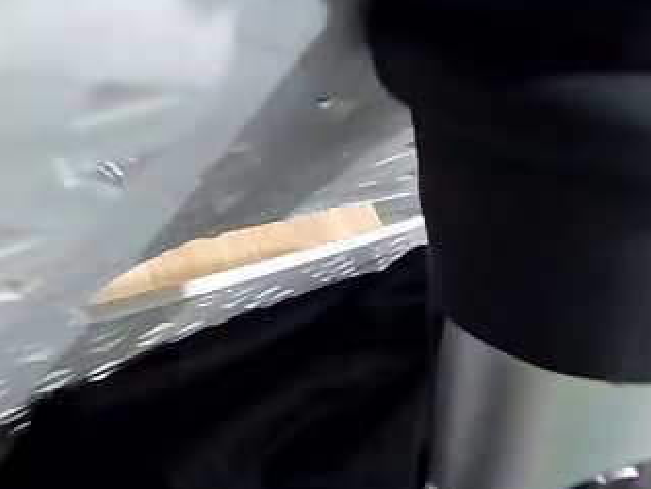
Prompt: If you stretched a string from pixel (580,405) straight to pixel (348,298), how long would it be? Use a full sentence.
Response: The segment joining pixel (580,405) and pixel (348,298) has a length of 0.113 metres.

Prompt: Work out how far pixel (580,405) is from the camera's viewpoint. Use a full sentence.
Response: The estimated depth of pixel (580,405) from the camera is 0.068 metres.

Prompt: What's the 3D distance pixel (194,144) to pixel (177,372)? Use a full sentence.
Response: Going straight from pixel (194,144) to pixel (177,372) covers 0.109 metres.

